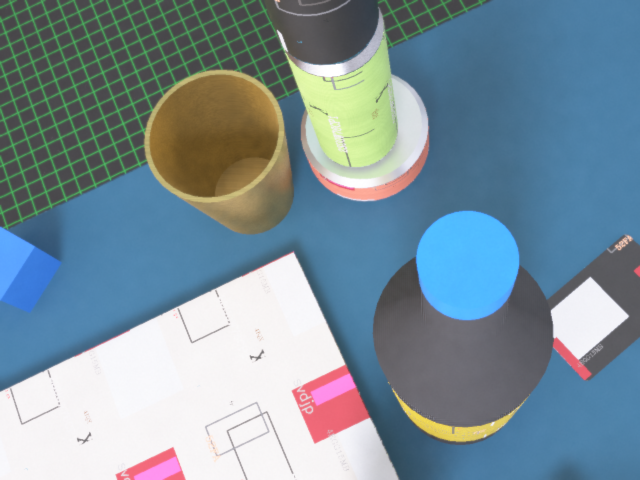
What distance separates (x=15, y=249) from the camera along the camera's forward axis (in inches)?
22.12

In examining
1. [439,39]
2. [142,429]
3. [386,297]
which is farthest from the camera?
[439,39]

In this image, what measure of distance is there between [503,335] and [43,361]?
0.376 metres

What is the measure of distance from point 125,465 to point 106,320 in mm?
101

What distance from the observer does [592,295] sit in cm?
53.8

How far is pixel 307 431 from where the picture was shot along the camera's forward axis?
0.528m

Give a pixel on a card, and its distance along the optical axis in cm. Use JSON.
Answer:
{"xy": [599, 309], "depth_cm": 53.5}

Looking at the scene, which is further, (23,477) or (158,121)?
(23,477)

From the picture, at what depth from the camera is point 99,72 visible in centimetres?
160.8

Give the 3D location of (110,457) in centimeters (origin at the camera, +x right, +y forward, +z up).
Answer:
(-13.4, 54.1, -13.9)

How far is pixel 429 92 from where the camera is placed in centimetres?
59.6

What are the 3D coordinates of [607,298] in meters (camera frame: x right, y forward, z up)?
(0.182, 0.536, -0.037)

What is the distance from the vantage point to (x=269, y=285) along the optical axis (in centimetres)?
55.8

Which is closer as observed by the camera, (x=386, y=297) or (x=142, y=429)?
(x=386, y=297)

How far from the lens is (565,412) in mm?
521

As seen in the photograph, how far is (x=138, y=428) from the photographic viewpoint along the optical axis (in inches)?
21.41

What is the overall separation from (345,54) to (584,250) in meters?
0.230

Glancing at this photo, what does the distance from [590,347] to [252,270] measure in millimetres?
225
